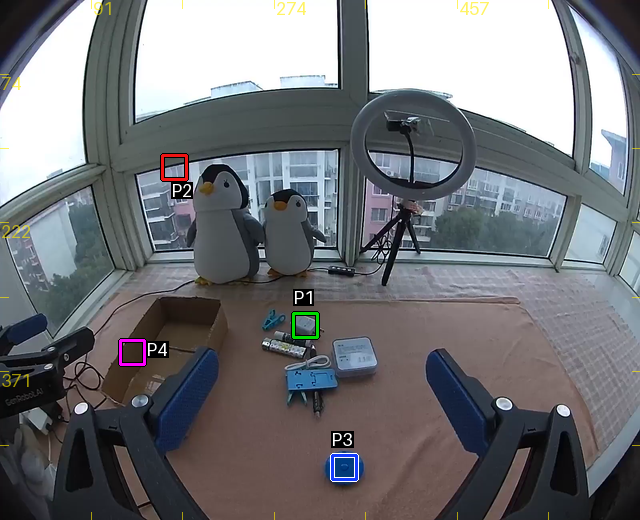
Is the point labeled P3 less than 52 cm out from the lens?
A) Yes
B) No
A

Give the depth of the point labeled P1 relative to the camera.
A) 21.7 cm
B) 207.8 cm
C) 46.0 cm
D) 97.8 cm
C

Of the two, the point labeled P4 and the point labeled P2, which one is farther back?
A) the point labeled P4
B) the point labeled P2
B

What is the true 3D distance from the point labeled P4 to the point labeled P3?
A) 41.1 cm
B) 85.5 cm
A

